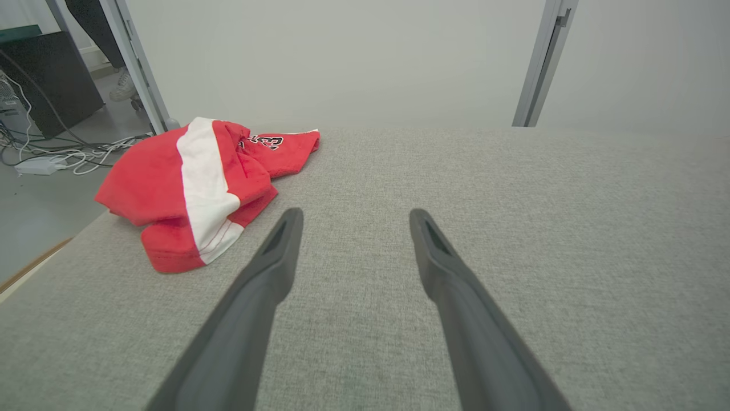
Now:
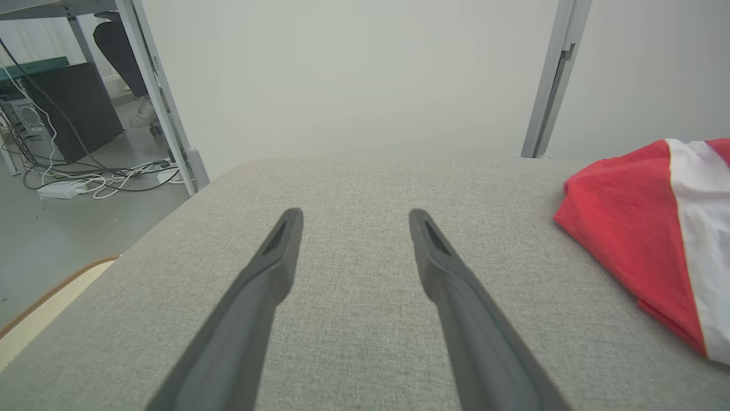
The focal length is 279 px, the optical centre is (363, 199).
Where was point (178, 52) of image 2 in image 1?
[152, 14]
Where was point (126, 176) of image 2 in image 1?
[107, 151]
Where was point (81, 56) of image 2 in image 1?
[54, 24]
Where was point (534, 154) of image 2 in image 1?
[526, 122]
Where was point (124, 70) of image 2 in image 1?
[101, 40]
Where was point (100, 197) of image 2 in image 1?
[80, 172]
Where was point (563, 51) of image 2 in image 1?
[559, 17]
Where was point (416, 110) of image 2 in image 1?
[405, 77]
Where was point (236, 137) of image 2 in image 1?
[218, 107]
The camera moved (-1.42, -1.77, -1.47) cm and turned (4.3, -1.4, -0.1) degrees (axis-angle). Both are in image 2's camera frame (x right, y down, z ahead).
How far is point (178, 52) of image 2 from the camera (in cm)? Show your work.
In image 1: (152, 14)
Lens distortion: too large to triangulate
Depth ≈ 70.8 cm
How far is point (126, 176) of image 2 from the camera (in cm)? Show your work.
In image 1: (107, 151)
Lens distortion: too large to triangulate
Depth ≈ 124.3 cm
